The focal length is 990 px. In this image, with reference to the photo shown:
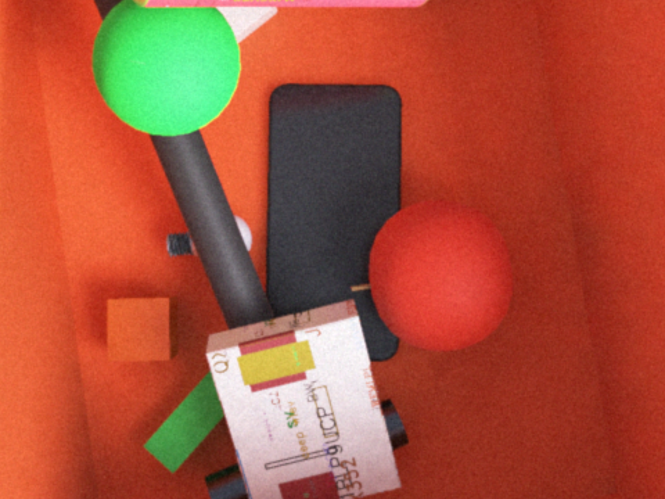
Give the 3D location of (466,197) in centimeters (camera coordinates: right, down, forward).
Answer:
(7.6, -3.0, 56.8)

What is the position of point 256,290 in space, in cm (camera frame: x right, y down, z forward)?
(-3.9, 2.1, 51.2)

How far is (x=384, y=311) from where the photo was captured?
20.07 inches

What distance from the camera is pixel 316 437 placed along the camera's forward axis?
493mm

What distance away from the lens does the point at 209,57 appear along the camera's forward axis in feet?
1.375

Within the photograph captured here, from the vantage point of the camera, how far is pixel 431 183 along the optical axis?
0.567m

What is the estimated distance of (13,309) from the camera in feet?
1.479

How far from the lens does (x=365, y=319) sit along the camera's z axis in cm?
55.7

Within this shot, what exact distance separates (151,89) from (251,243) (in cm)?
16.6

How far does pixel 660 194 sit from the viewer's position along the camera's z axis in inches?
16.69

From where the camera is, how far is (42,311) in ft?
1.637

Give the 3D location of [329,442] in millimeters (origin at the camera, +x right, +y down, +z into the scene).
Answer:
(-2, 96, 494)

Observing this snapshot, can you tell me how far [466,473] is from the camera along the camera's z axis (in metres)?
0.565
